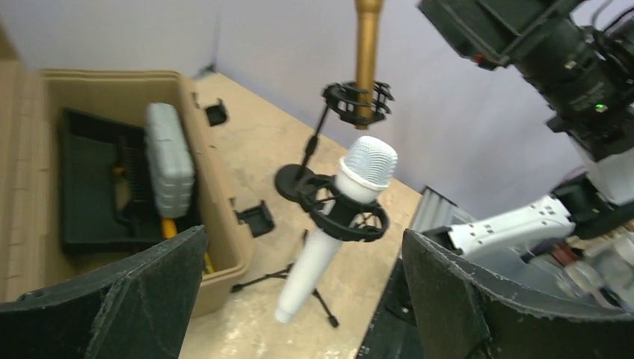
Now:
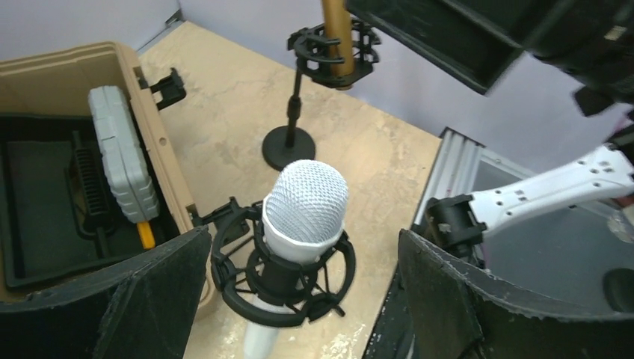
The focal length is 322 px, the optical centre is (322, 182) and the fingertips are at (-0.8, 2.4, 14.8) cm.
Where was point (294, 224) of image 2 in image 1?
[367, 168]
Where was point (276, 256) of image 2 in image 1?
[343, 196]
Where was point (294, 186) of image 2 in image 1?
[372, 145]
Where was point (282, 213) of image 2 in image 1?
[360, 161]
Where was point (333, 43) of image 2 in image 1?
[362, 91]
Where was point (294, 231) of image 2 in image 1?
[366, 173]
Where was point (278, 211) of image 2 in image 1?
[357, 160]
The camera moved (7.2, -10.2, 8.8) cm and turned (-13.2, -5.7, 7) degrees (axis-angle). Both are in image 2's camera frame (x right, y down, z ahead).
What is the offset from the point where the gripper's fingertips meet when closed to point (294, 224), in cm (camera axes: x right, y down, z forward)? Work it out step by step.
Same point in image 1: (367, 168)
Lens distortion: small
Corrected for the turn = (367, 168) rotated by (13.2, 5.7, -7) degrees = (396, 83)
Shift in y = 83 − 224 = -141 px
Pixels from centre = 83 − 182 = -99 px
Depth = (focal length × move down − pixels from centre × move ahead) / shift = (322 × (-10.2) − (-99) × 8.8) / (-141) = (-3284.4 − (-871.2)) / (-141) = -2413.2 / (-141) = 17.1 cm
Right of the camera = (x − centre x) × depth / focal length = (294 − 322) × 17.1 / 322 = -1.5 cm
Down from the camera = (y − centre y) × depth / focal length = (224 − 182) × 17.1 / 322 = 2.2 cm
Offset = (right, down, depth) − fingertips = (-1.5, 2.2, 17.1) − (-0.8, 2.4, 14.8) = (-0.7, -0.2, 2.3) cm
Between the fingers? no
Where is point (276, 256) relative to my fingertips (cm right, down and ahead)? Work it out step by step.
Same point in image 1: (343, 196)
Lens distortion: small
Corrected for the turn = (343, 196) rotated by (13.2, 5.7, -7) degrees = (373, 116)
Shift in y = 116 − 256 = -140 px
Pixels from centre = 116 − 182 = -66 px
Depth = (focal length × move down − pixels from centre × move ahead) / shift = (322 × (-10.2) − (-66) × 8.8) / (-140) = (-3284.4 − (-580.8)) / (-140) = -2703.6 / (-140) = 19.3 cm
Right of the camera = (x − centre x) × depth / focal length = (276 − 322) × 19.3 / 322 = -2.8 cm
Down from the camera = (y − centre y) × depth / focal length = (256 − 182) × 19.3 / 322 = 4.4 cm
Offset = (right, down, depth) − fingertips = (-2.8, 4.4, 19.3) − (-0.8, 2.4, 14.8) = (-2.0, 2.0, 4.5) cm
Between the fingers? no
